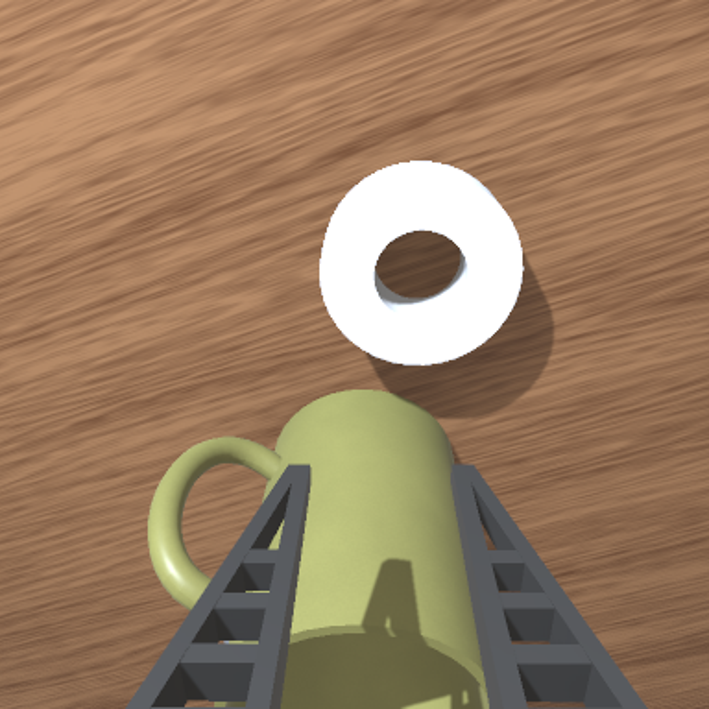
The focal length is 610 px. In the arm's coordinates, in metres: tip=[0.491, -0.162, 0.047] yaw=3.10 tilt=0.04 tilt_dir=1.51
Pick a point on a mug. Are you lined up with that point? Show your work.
Mug: at (353, 556)
Where the gripper would land: (377, 307)
Gap right in the image ≈ -0.007 m
Gap up in the image ≈ -0.044 m
Image right, in the arm's axes = (cos(yaw), sin(yaw)) = (cos(3.10), sin(3.10)) = (-0.999, 0.042)
Image up, in the arm's axes = (-sin(yaw), cos(yaw)) = (-0.042, -0.999)
Move = gap right × image right + gap up × image up = -0.007 × (-0.999, 0.042) + (-0.044) × (-0.042, -0.999) = (0.009, 0.044) m
New position = tip + move = (0.491, -0.162) + (0.009, 0.044) = (0.500, -0.118) m
Length of the move = √(0.009² + 0.044²) = 0.045 m
Lined up (within 0.02 m)? 0.045 ≥ 0.02, so no
